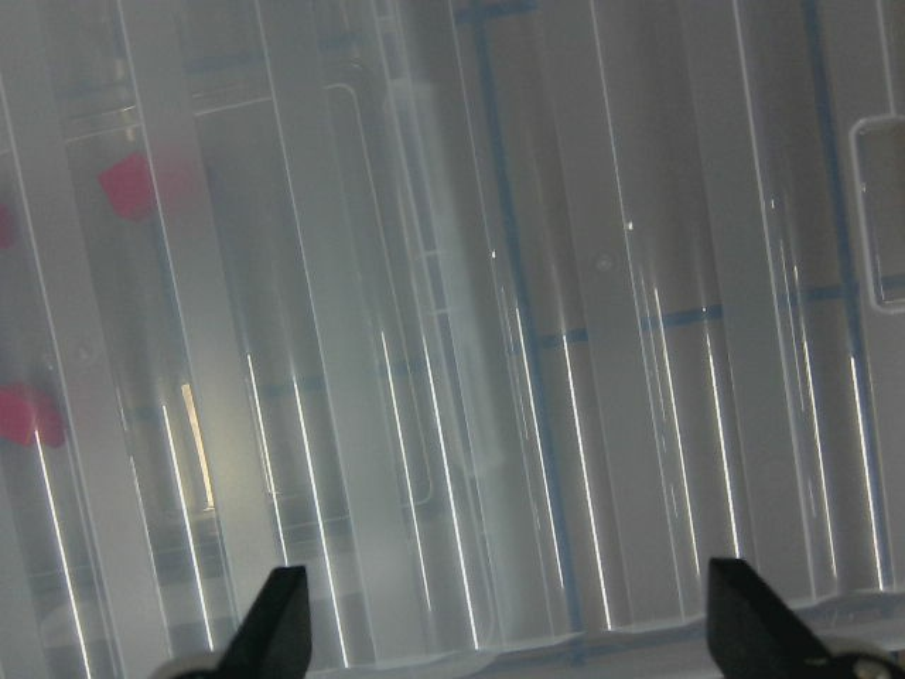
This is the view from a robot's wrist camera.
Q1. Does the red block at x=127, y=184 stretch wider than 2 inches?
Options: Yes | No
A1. No

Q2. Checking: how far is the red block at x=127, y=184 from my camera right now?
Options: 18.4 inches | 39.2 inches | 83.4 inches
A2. 18.4 inches

